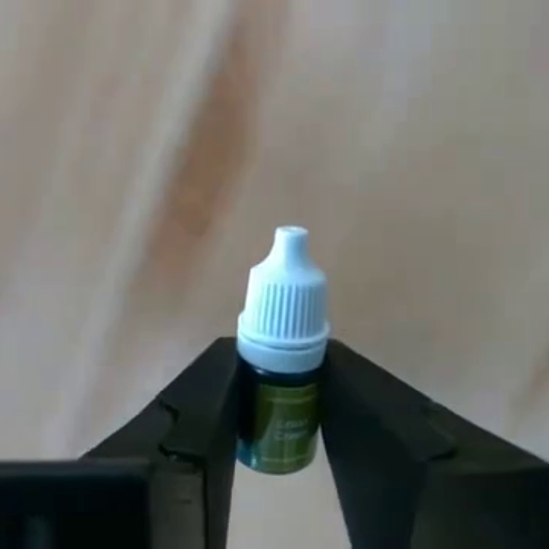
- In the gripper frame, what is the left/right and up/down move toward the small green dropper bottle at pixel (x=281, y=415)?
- 0.002 metres to the left and 0.001 metres down
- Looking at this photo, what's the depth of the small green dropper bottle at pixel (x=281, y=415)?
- 0.094 metres
